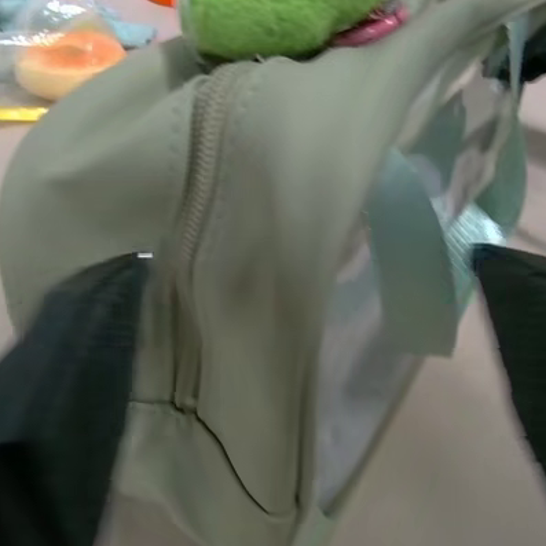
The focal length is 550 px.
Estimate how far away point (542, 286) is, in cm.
8.1
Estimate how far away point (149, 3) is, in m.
0.638
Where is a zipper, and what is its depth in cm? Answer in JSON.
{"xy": [211, 114], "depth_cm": 10.9}
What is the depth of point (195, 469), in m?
0.136
